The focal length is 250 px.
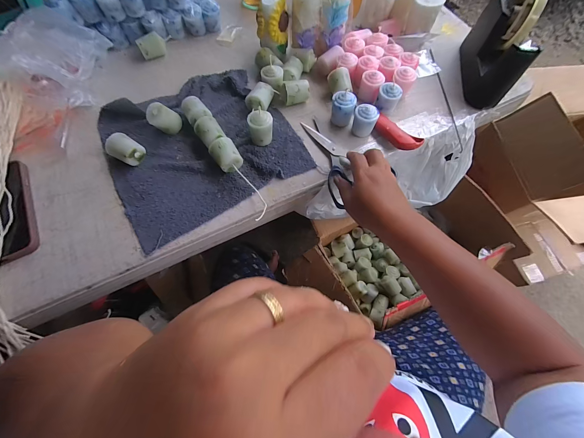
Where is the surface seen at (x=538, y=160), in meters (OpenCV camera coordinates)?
(0.616, -0.146, 0.632)

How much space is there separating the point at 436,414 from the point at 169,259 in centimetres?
34.4

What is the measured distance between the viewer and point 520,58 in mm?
381

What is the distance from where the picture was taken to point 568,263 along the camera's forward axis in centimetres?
81.7

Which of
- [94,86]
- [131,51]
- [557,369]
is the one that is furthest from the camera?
[131,51]

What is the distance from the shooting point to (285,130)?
42.7cm

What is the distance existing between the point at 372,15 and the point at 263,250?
2.801 ft

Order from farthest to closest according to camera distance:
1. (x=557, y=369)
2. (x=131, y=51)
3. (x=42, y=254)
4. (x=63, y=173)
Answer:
(x=131, y=51)
(x=63, y=173)
(x=42, y=254)
(x=557, y=369)

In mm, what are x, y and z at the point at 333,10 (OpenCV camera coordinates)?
(72, -360, 436)

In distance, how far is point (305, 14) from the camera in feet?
1.445

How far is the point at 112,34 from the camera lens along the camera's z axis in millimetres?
484

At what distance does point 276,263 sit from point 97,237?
0.691 meters

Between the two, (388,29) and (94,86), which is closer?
(94,86)

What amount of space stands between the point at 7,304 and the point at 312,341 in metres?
0.429

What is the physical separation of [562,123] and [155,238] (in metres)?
0.896

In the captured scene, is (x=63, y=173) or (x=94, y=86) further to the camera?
(x=94, y=86)

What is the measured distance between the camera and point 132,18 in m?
0.480

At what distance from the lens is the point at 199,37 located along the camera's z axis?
53.4 centimetres

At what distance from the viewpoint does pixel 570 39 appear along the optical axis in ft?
5.725

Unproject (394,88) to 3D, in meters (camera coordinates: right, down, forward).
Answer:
(0.169, -0.216, 0.417)

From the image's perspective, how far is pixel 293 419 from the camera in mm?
66

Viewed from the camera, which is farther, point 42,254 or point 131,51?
point 131,51

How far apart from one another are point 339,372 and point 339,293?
0.587m
